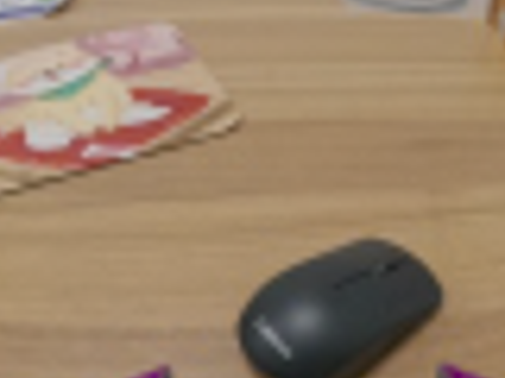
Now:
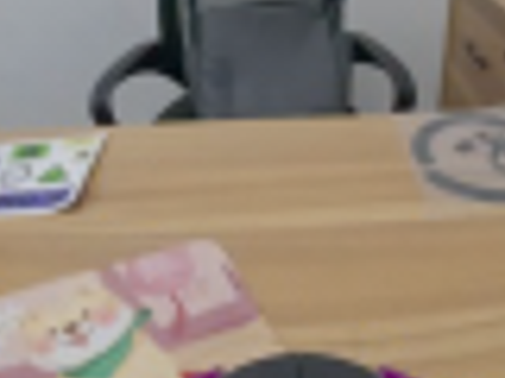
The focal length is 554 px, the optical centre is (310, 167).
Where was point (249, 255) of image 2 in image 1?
[195, 30]
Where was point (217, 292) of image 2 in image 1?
[166, 48]
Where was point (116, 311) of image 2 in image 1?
[85, 61]
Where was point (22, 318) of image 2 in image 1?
[9, 71]
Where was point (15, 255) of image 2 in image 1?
[8, 41]
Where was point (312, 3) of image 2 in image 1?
out of view
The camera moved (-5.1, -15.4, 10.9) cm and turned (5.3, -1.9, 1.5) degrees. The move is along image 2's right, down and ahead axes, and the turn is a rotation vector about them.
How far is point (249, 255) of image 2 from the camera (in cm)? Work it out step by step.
Match in image 1: (195, 30)
Lens distortion: too large to triangulate
Estimated depth ≈ 43.8 cm
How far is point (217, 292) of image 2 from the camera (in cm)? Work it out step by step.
Match in image 1: (166, 48)
Lens distortion: too large to triangulate
Estimated depth ≈ 39.8 cm
